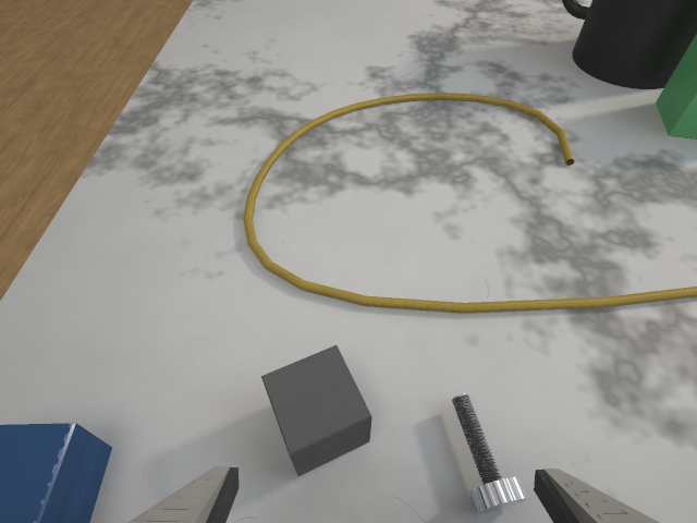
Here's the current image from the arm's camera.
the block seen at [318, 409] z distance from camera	163 mm
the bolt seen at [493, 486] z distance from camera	159 mm
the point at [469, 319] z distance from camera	224 mm
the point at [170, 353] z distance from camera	213 mm
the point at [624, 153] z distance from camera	306 mm
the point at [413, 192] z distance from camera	283 mm
